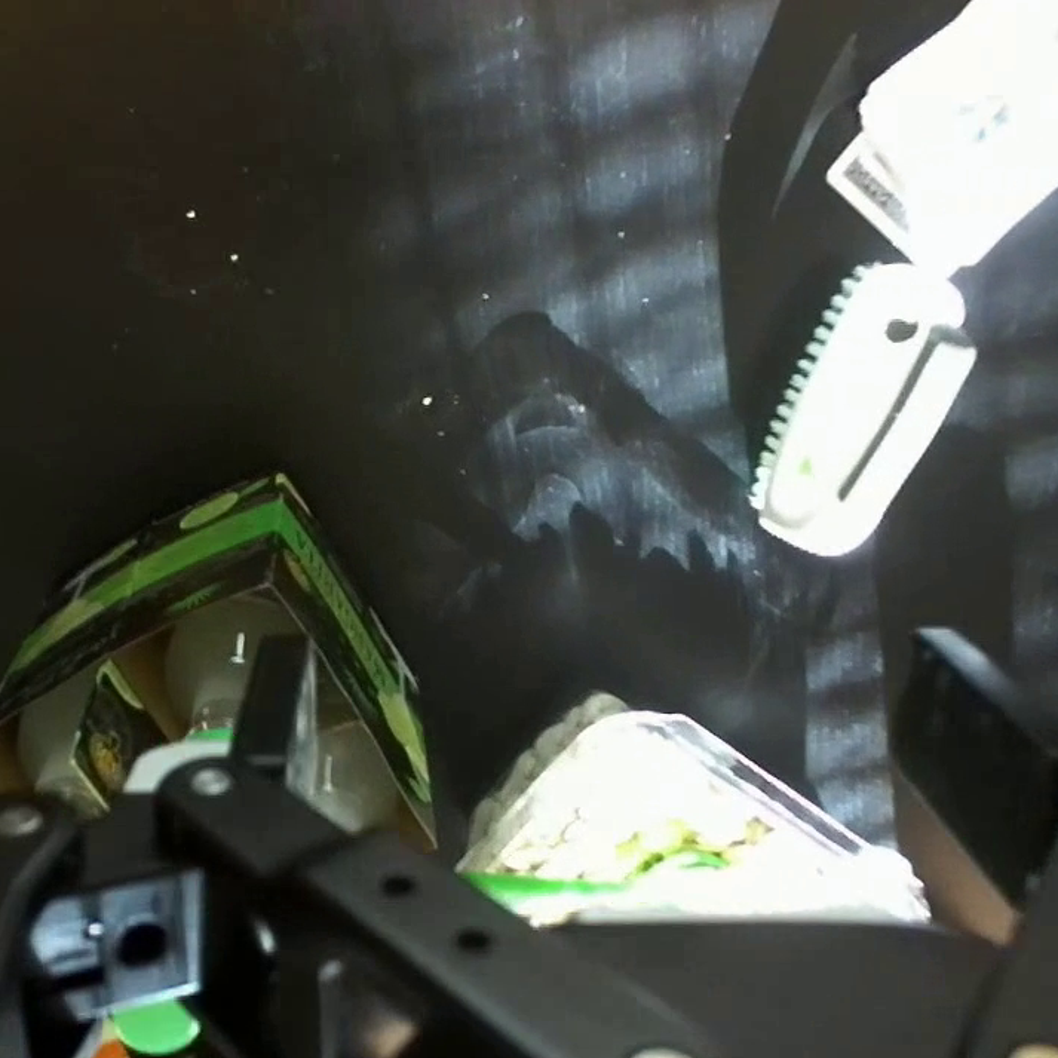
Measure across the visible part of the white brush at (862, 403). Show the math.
True span ≈ 10.9 cm
Edges: (789, 543), (931, 275)
Apparent span = sqrt((931 - 789)^2 + (543 - 275)^2) = 303 px
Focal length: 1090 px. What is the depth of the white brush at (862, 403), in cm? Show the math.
Depth = focal length * true span / apparent span = 1090 * 10.9 / 303 = 39.2 cm
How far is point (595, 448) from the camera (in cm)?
43.0
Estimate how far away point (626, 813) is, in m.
0.444
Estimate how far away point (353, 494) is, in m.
0.433
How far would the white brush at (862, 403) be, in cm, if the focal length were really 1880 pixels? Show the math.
Depth = focal length * true span / apparent span = 1880 * 10.9 / 303 = 67.6 cm
